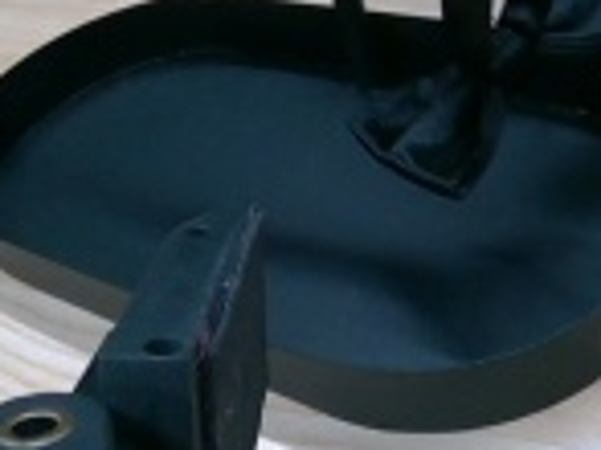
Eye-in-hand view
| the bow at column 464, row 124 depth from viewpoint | 0.245m |
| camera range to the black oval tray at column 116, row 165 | 0.381m |
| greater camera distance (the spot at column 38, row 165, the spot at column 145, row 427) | the spot at column 38, row 165 |
